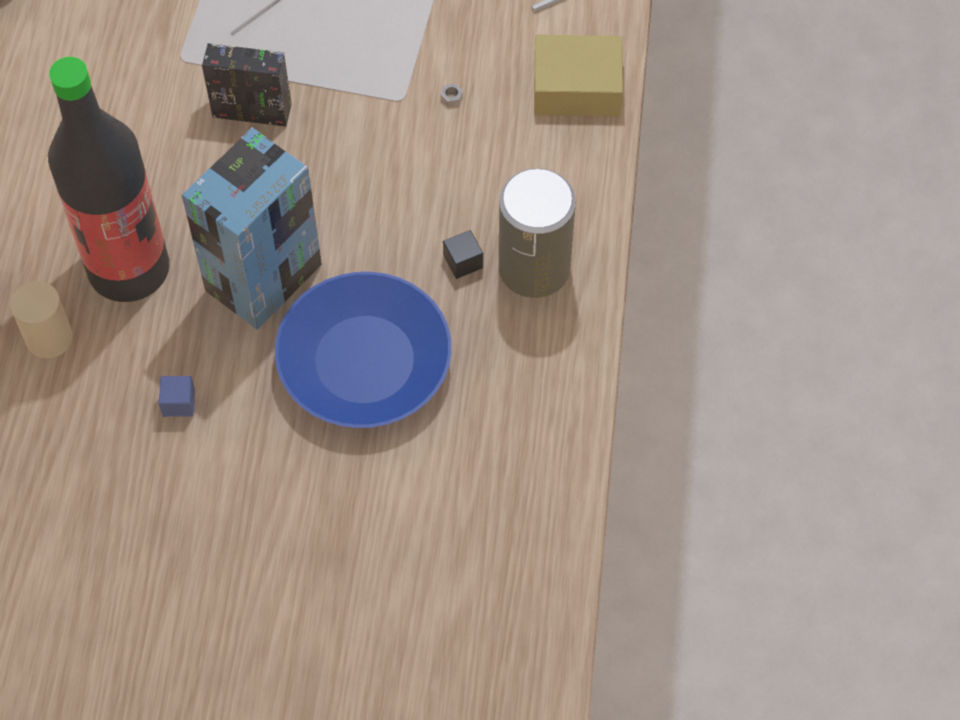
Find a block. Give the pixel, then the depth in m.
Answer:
[463,254], 1.808 m

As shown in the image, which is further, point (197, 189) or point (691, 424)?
point (691, 424)

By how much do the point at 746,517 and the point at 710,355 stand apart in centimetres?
24.0

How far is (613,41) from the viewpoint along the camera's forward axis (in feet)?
6.241

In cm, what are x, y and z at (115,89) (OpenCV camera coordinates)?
(-35.1, -26.0, 192.6)

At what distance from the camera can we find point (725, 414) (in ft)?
8.756

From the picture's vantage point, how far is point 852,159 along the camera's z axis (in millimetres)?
2856

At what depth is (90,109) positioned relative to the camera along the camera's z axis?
1597mm

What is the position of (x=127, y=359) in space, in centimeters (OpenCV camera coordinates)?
(-31.5, 0.0, 179.0)

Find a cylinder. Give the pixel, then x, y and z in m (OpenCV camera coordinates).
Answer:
(41, 319), at (-0.380, -0.035, 1.734)

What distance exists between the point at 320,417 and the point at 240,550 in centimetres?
13.4

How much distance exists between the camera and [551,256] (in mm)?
1753

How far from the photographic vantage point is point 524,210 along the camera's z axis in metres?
1.719

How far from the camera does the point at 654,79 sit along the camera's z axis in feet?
9.582

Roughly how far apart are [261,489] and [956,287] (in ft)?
4.421

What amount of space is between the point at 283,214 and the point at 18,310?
0.818ft

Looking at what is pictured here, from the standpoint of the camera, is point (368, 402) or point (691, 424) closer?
point (368, 402)

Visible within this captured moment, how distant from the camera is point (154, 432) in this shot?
5.762ft

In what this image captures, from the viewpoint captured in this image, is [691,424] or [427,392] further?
[691,424]
